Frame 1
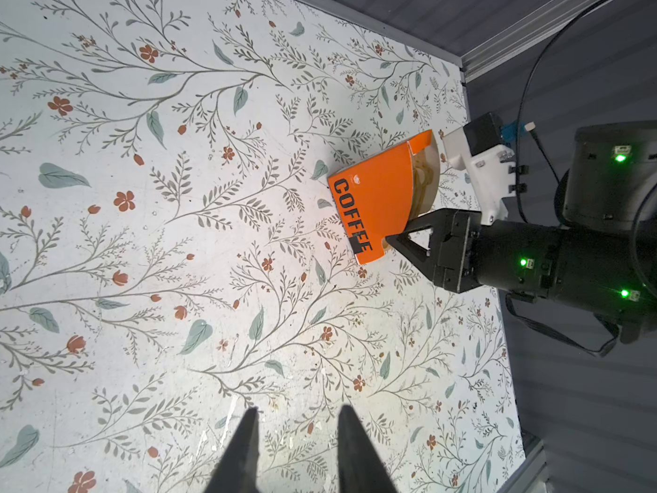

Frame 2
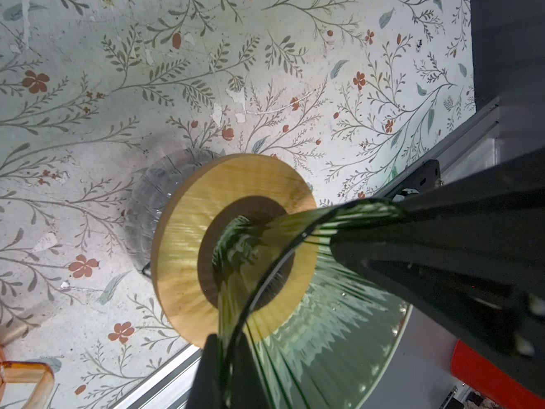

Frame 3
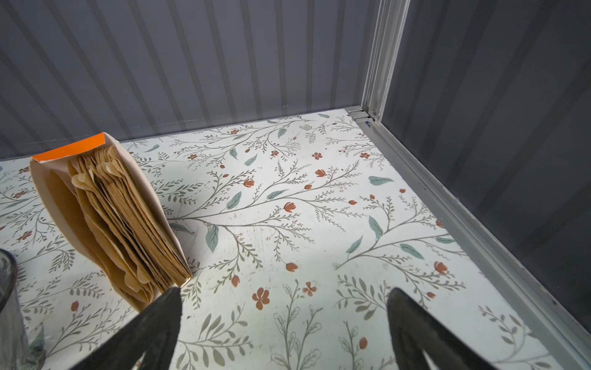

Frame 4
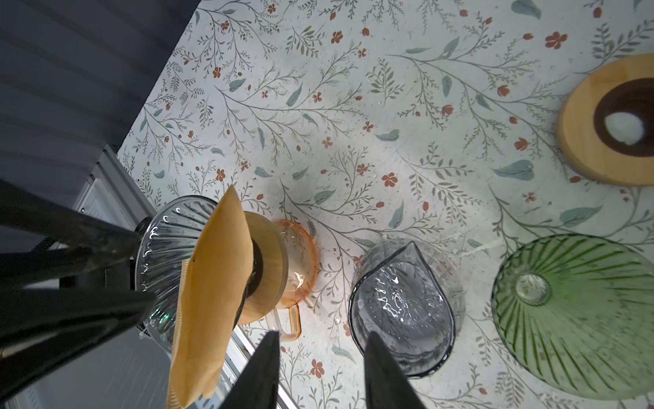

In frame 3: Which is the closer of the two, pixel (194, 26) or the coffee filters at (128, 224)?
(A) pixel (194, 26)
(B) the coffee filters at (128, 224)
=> (B)
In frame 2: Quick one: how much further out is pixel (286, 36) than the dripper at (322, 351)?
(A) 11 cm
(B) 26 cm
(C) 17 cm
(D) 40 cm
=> (A)
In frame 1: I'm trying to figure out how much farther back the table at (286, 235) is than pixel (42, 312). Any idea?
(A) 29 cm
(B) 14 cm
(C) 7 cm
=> (B)
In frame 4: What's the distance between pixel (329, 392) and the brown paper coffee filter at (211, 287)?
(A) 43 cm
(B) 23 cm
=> (B)
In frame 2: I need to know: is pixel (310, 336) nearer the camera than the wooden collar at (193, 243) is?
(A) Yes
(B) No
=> (B)
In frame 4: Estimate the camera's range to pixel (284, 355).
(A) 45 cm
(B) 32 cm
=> (B)
